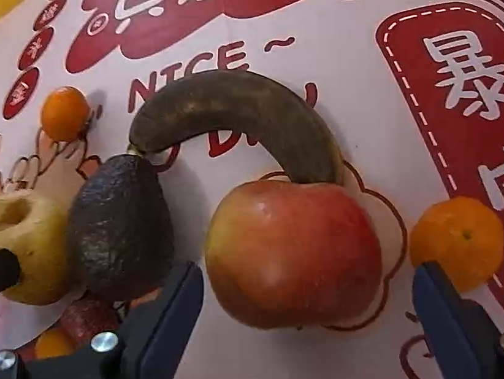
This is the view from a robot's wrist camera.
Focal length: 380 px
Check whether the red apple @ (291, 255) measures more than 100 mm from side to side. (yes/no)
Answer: No
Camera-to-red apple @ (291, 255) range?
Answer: Around 119 mm
